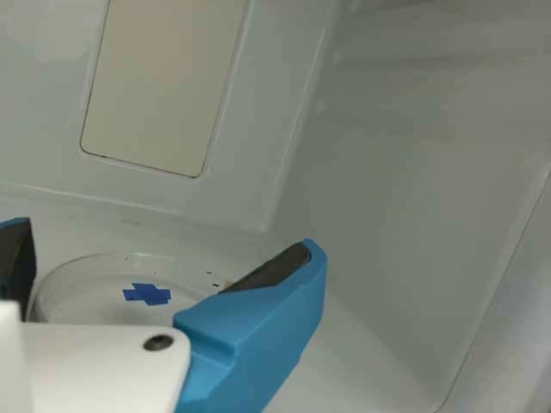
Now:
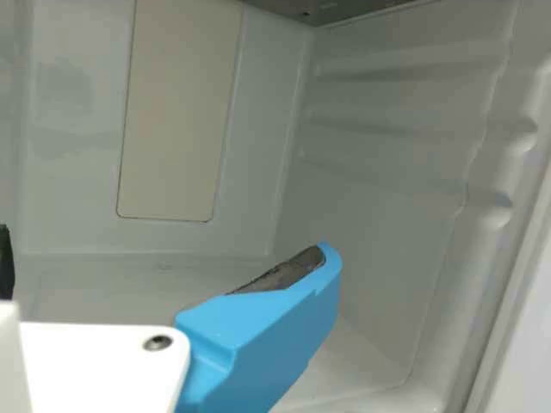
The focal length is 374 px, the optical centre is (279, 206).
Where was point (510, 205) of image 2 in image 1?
out of view
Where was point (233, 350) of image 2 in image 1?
moved
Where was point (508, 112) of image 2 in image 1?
out of view
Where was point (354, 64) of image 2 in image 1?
out of view
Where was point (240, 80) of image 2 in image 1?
out of view
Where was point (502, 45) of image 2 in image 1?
out of view
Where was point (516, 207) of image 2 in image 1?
out of view
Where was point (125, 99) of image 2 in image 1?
out of view
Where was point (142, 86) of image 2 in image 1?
out of view
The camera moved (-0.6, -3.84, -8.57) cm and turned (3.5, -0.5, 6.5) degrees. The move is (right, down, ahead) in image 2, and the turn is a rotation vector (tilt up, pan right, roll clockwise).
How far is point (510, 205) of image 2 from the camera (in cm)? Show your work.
Same point in image 1: out of view, so can't triangulate
Depth ≈ 21.8 cm
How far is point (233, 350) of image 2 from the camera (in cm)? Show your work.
Same point in image 1: it moved, so can't triangulate
Depth ≈ 6.8 cm
